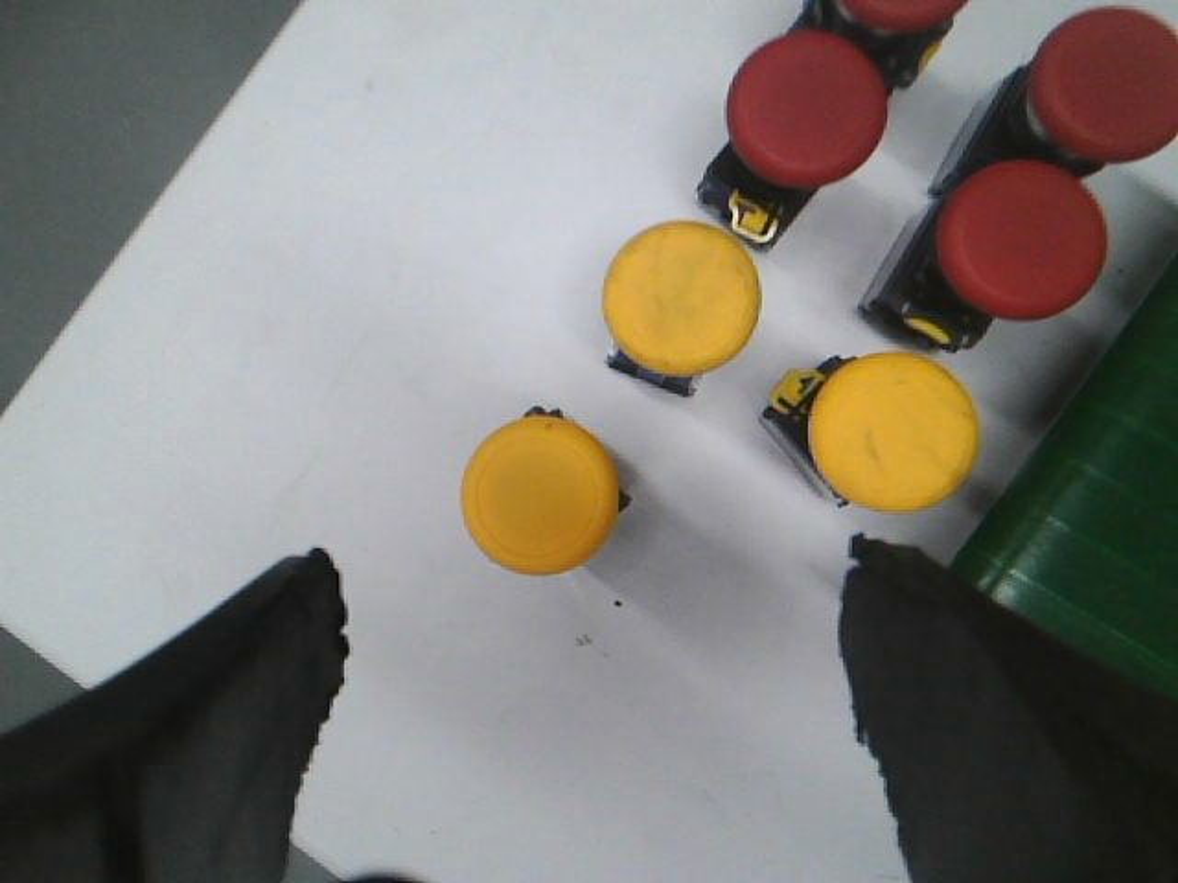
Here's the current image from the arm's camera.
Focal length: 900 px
The horizontal direction the round yellow push button at 542,479 must move in the image to reach the red button at 807,96 is right.
Toward the red button at 807,96, the round yellow push button at 542,479 must move in the image in this vertical direction: up.
